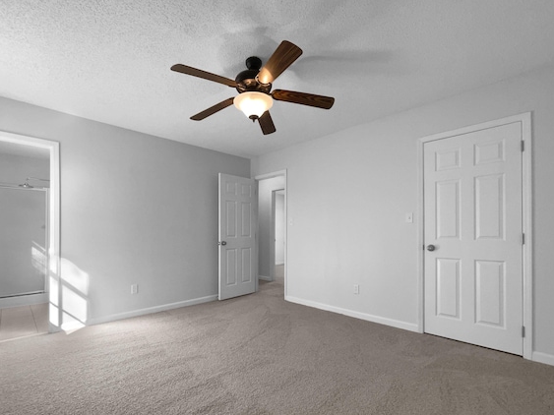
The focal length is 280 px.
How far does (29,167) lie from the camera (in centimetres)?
459

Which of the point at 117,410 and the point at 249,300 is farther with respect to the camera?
the point at 249,300

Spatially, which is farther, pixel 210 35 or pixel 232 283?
pixel 232 283

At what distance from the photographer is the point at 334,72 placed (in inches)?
100

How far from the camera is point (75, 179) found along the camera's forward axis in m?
3.30

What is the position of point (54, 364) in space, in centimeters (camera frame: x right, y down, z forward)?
(-193, 136, 231)

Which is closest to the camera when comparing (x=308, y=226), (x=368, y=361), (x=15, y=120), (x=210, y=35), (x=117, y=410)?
(x=117, y=410)

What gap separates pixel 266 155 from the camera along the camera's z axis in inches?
203

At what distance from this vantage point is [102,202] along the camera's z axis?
351 cm

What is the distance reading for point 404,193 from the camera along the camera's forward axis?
11.1 ft

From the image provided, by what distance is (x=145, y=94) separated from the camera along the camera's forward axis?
2869 millimetres

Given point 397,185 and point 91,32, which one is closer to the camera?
point 91,32

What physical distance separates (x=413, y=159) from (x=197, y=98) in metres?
2.51

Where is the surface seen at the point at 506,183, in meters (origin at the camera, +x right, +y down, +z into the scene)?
(2.15, -0.22, 2.74)

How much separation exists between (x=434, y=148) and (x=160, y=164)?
11.7 ft

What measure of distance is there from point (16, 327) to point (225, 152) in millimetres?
3748

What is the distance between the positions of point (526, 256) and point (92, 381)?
381cm

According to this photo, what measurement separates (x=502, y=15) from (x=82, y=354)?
4.25m

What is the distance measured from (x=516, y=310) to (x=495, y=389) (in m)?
0.94

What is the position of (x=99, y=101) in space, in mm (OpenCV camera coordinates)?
(-1913, -1134, 2995)

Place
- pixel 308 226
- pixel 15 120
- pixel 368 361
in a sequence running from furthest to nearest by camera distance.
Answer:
pixel 308 226
pixel 15 120
pixel 368 361

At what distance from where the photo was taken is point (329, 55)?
2301mm

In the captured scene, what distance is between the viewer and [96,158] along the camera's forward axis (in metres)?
3.50
